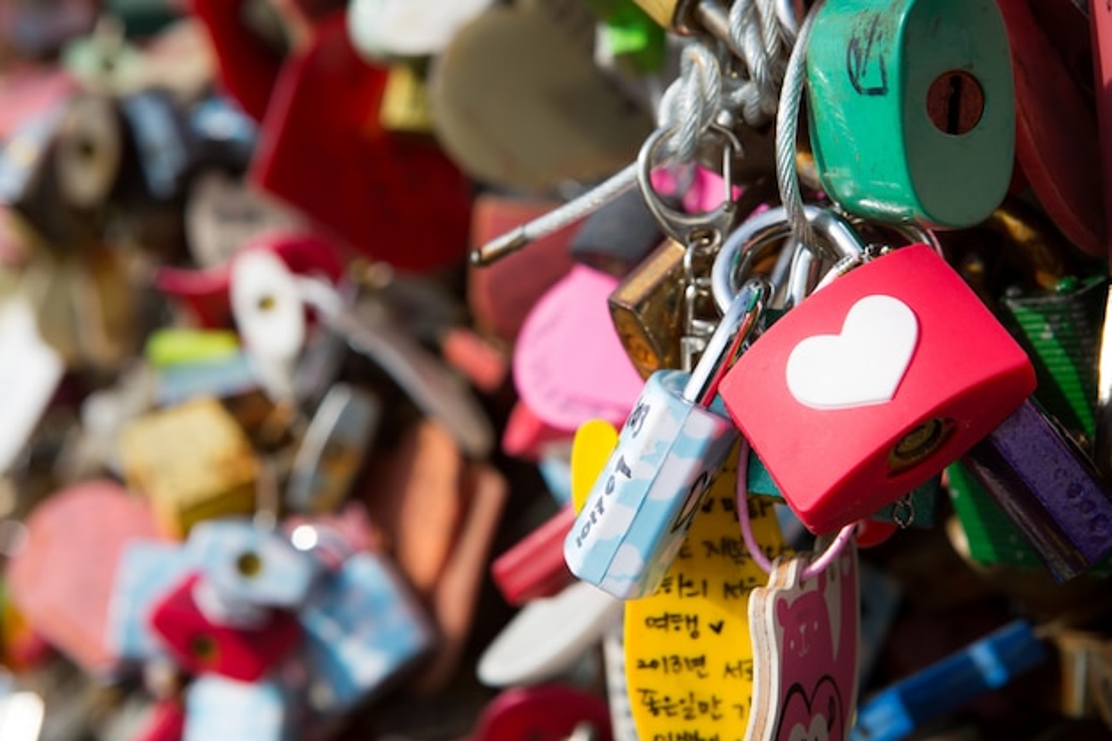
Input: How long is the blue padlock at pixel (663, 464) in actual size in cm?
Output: 5.3 cm
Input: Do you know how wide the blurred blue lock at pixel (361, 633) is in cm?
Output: 3.8 cm
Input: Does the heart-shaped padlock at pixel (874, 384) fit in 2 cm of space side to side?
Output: No
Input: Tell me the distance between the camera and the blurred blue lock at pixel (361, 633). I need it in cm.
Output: 45.9 cm
